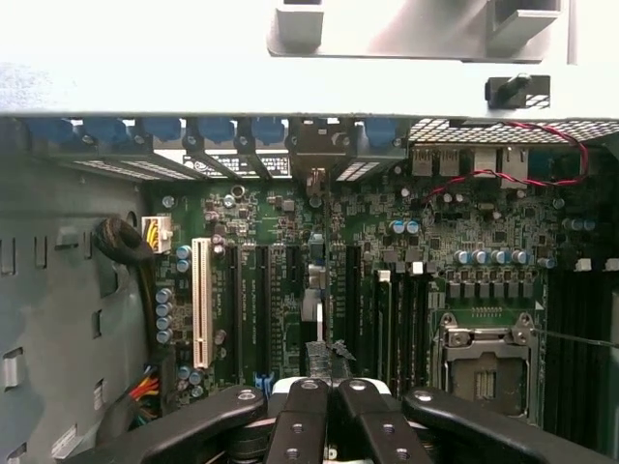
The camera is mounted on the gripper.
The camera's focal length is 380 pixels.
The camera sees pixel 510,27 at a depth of 25 cm.
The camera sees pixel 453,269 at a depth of 26 cm.
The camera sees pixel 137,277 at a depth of 25 cm.
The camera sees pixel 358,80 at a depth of 11 cm.
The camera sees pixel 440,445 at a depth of 9 cm.
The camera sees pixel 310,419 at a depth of 9 cm.
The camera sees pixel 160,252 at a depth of 24 cm.
